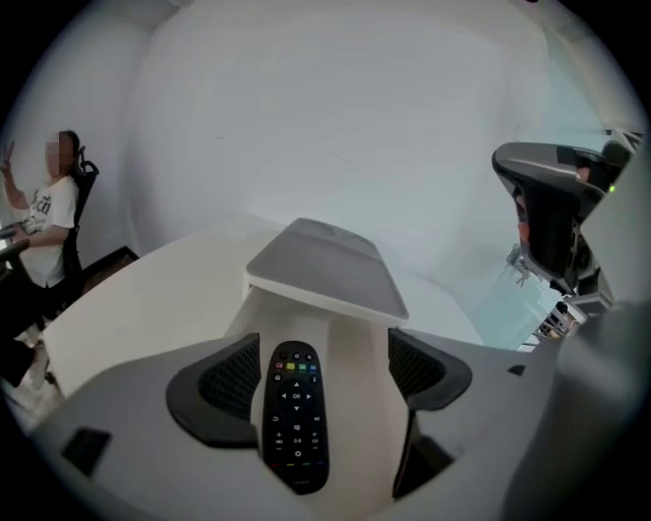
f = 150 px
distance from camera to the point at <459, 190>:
14.8 inches.
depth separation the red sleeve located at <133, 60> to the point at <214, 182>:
Can't see any red sleeve.
